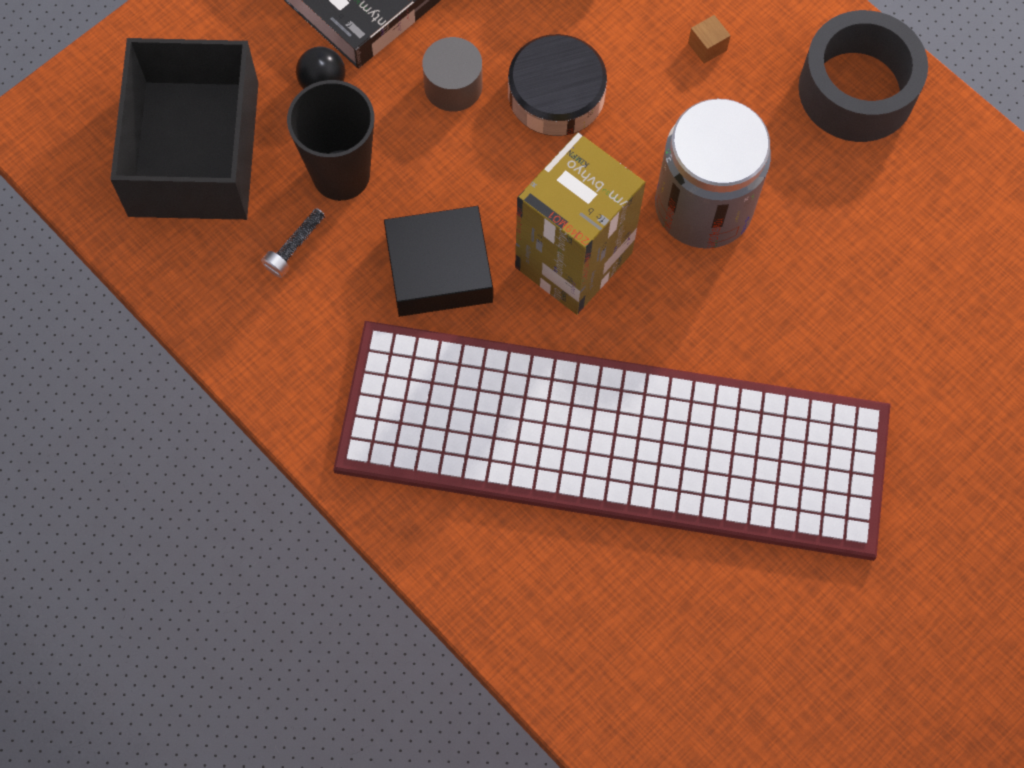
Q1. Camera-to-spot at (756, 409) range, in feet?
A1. about 4.4 feet

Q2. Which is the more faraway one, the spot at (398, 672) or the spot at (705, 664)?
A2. the spot at (398, 672)

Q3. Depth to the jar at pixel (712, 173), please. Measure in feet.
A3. about 4.2 feet

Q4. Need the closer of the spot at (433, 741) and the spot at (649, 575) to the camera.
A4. the spot at (649, 575)

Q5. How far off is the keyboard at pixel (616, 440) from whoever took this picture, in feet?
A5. about 4.3 feet

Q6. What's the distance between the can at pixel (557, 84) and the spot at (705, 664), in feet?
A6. about 1.7 feet

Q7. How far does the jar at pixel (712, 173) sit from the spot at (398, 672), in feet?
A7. about 3.2 feet

